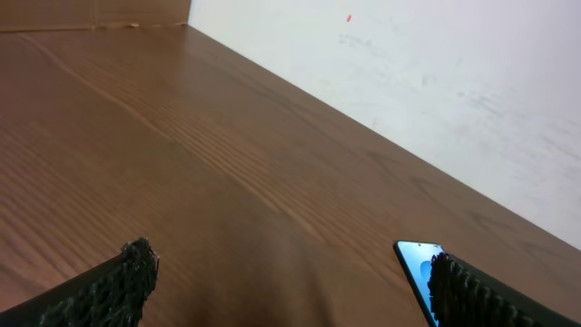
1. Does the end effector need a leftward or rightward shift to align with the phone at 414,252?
It's right for the phone at 414,252.
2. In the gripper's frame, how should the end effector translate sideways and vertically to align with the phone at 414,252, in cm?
Move the gripper 14.5 cm to the right and 17.8 cm down.
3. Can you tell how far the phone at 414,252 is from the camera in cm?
Roughly 35.1 cm.
